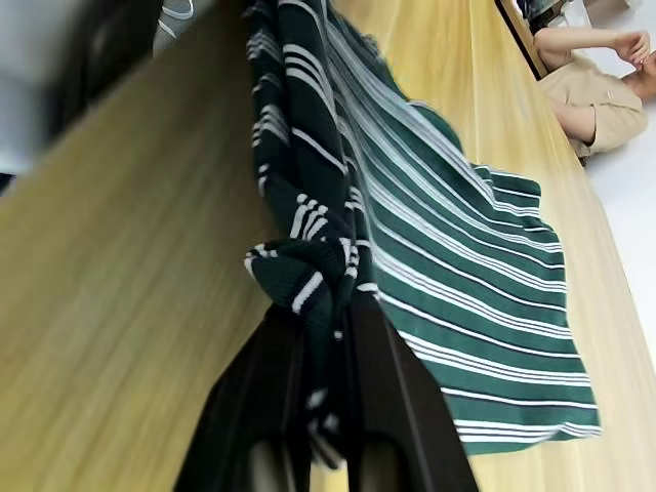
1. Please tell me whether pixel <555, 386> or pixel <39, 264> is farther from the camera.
pixel <555, 386>
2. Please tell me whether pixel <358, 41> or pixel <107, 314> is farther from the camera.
pixel <358, 41>
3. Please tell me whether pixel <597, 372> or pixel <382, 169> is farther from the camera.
pixel <597, 372>
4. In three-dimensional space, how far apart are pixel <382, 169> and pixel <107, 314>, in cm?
18.3 centimetres
